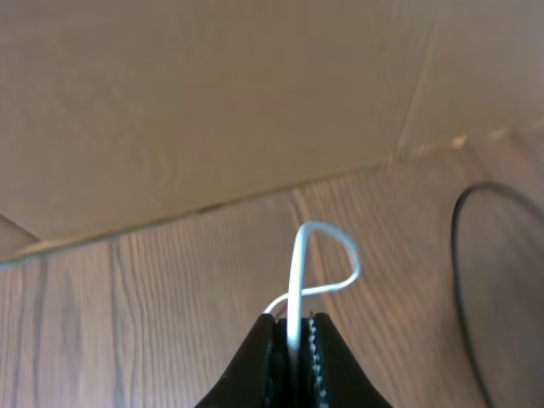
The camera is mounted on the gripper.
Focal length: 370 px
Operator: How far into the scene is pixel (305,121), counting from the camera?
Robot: roughly 325 mm
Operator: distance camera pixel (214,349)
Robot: roughly 328 mm
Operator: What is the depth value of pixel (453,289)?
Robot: roughly 335 mm
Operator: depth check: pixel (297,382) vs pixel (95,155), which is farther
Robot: pixel (95,155)
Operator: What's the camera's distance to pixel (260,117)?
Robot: roughly 307 mm
